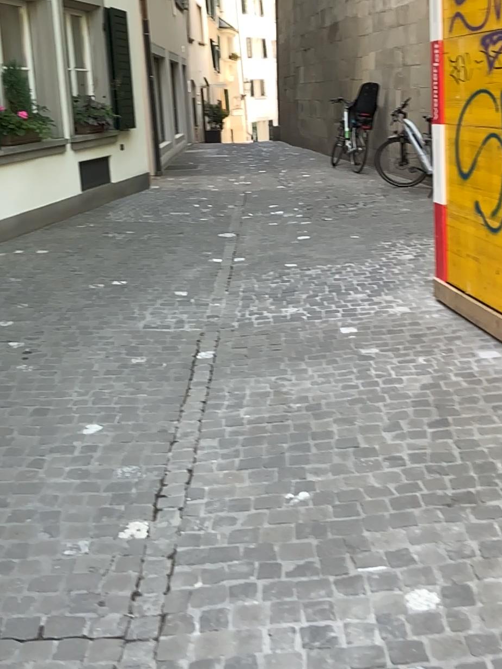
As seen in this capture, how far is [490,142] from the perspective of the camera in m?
4.54

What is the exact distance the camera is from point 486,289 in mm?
4796

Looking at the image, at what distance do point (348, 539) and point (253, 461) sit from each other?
734 millimetres

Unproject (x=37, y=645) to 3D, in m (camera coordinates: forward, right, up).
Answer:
(2.51, -0.59, -0.85)

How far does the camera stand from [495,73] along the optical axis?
438 centimetres

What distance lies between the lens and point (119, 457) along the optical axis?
12.0 feet

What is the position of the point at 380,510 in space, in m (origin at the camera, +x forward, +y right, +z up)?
(3.06, 0.45, -0.61)

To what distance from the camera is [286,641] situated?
2434 millimetres

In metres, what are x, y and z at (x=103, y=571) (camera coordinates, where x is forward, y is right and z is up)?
(2.83, -0.46, -0.74)

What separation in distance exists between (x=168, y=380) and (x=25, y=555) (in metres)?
1.73

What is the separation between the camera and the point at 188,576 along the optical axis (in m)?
2.78

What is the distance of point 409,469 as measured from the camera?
3336mm

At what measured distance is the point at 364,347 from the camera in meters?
4.85

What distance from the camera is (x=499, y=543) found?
9.14 feet
